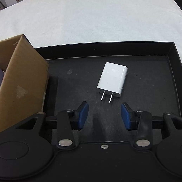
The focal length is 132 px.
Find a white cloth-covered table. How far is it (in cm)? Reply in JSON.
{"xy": [101, 15], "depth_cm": 31.4}
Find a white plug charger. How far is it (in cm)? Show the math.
Pixel: (112, 79)
Edge pixels: (99, 79), (123, 86)
Span in pixels = sqrt((123 - 99)^2 + (86 - 79)^2) = 25 px
Actual span: about 3.6 cm
Depth = focal length * actual span / span in pixels = 132 * 3.6 / 25 = 19.0 cm
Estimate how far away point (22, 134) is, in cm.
5.6
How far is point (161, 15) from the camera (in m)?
0.298
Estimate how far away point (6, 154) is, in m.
0.039
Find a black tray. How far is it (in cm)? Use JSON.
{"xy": [159, 94], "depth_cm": 19.4}
